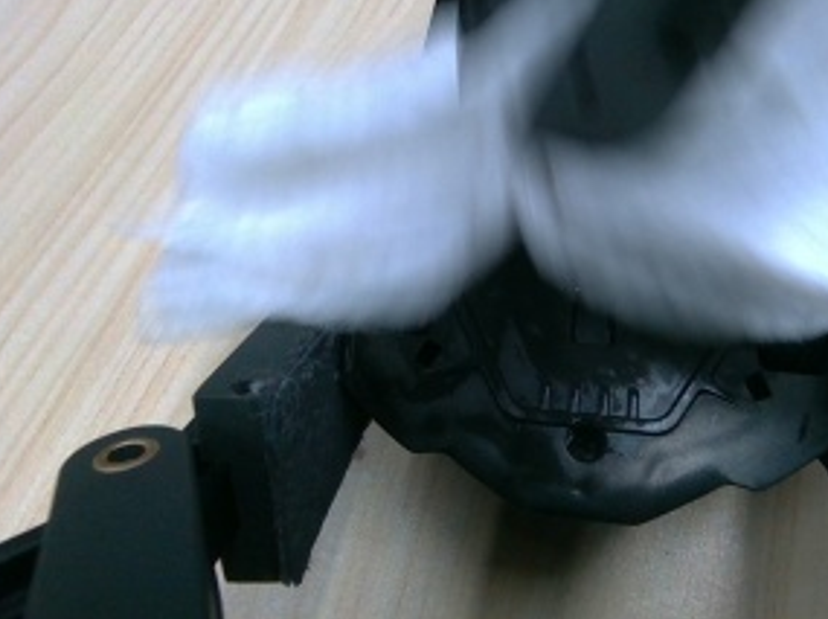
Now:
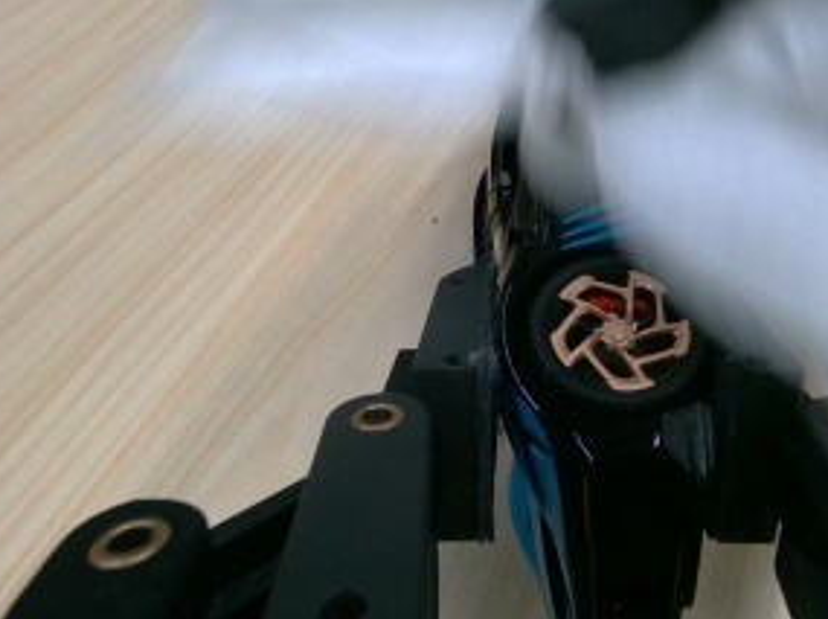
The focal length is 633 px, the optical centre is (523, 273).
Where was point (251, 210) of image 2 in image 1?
[160, 130]
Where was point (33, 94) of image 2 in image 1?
out of view
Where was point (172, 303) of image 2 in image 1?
[84, 245]
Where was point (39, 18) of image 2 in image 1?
out of view
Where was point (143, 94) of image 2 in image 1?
[18, 11]
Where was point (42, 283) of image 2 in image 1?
out of view
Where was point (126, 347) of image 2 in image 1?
[38, 300]
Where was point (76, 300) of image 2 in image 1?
out of view
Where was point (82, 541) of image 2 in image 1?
on the gripper
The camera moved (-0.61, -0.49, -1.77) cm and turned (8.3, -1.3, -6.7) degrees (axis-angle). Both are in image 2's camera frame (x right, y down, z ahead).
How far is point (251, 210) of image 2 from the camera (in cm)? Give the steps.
Match in image 1: (160, 130)
Lens distortion: small
Without the rotation = (160, 130) rotated by (-8.3, 1.3, 6.7) degrees = (201, 186)
Disparity in x = 201 - 251 = -50 px
Pixels from centre = 201 - 523 = -322 px
Depth = (focal length · move right - pixels from centre · move ahead) / disparity = (633 · (-0.61) - (-322) · (-1.77)) / (-50) = (-386.13 - 569.94) / (-50) = -956.07 / (-50) = 19.1 cm
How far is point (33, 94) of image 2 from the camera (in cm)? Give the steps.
Match in image 1: out of view, so can't triangulate
Depth ≈ 23.4 cm
